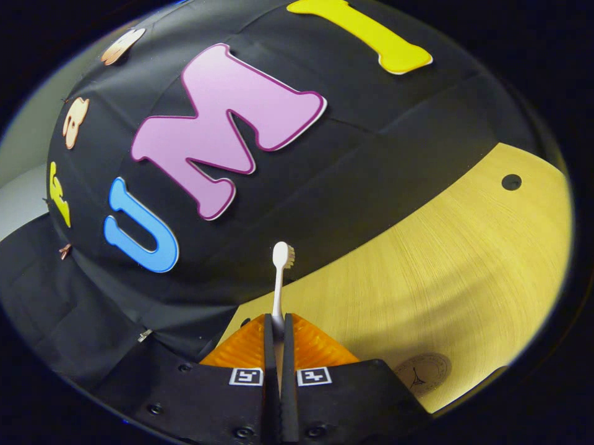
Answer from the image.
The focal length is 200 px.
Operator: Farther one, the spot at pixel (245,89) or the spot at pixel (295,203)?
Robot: the spot at pixel (295,203)
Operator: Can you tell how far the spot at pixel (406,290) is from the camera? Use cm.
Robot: ~29.0 cm
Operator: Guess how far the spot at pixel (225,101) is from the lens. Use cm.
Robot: ~28.0 cm
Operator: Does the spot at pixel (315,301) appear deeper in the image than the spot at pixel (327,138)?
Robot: yes
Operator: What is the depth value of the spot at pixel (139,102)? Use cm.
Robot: ~25.4 cm
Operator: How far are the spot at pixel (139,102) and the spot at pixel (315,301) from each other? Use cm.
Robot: ~68.5 cm
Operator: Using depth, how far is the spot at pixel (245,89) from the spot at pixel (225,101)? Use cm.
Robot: ~4.6 cm
